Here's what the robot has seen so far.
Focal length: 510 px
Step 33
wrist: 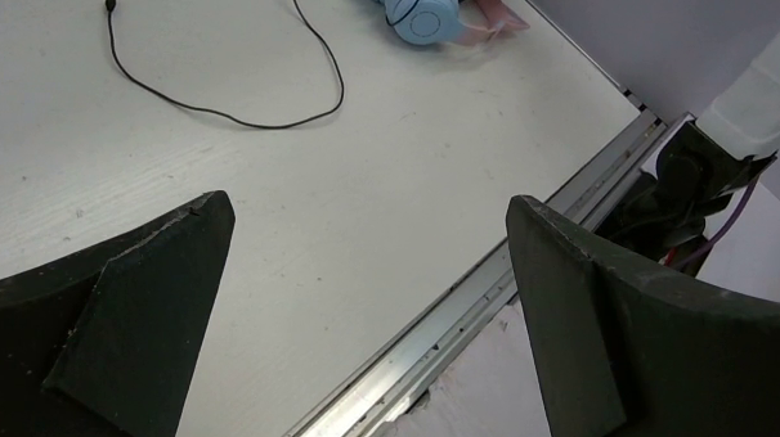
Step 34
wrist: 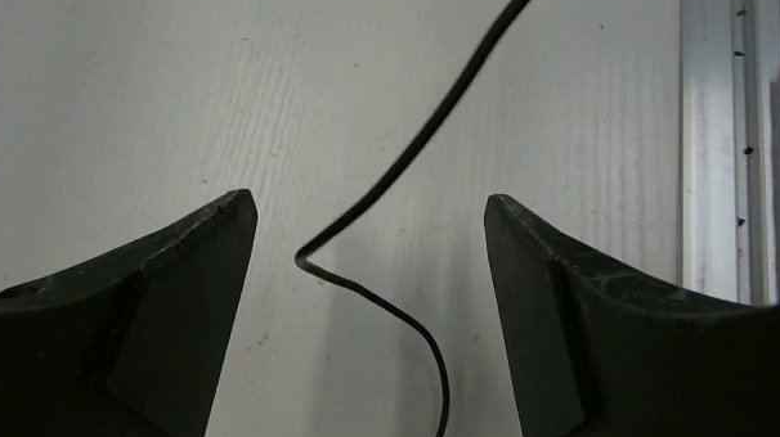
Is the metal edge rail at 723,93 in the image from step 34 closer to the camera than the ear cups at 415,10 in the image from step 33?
Yes.
